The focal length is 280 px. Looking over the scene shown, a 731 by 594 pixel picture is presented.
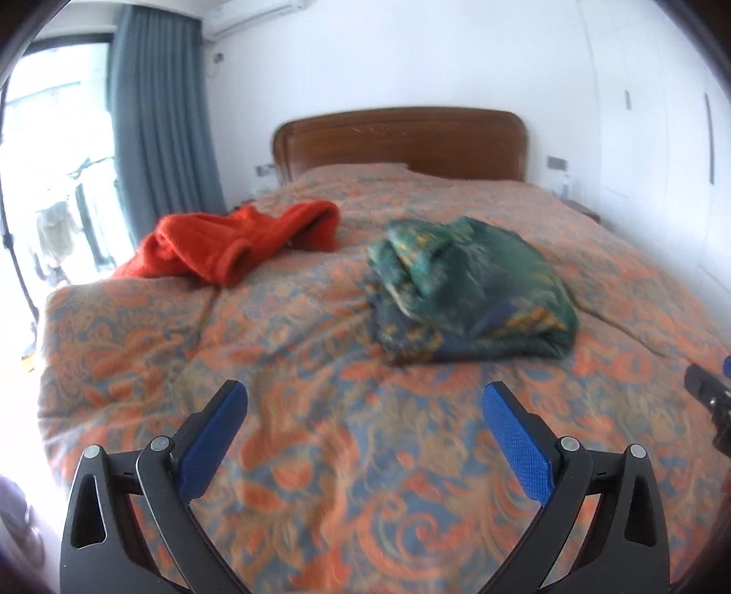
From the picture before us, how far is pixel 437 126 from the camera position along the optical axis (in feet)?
5.052

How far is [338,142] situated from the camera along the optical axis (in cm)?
168.8

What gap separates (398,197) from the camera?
1166 mm

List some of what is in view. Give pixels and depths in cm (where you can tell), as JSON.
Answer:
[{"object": "unfolded red-orange garment", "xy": [237, 242], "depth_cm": 54.5}, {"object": "folded green patterned garment", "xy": [470, 293]}]

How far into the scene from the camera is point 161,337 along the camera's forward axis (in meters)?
0.364

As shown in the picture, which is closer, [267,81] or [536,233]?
[536,233]

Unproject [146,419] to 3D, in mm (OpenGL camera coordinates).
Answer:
(-257, -138, -240)

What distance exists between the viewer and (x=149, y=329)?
1.185ft

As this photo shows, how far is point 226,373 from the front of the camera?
0.334 m

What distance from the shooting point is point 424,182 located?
55.18 inches

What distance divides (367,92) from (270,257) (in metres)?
1.636

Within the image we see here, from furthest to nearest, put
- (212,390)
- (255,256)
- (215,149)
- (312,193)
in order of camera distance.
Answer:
(215,149) → (312,193) → (255,256) → (212,390)

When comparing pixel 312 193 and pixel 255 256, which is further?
pixel 312 193

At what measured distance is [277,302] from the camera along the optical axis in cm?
47.6

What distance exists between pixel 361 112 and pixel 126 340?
1862mm

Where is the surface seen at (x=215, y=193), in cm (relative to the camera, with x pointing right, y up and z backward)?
(-122.1, 89.9, -198.9)

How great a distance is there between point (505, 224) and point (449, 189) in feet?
2.016

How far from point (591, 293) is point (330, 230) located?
0.594 meters
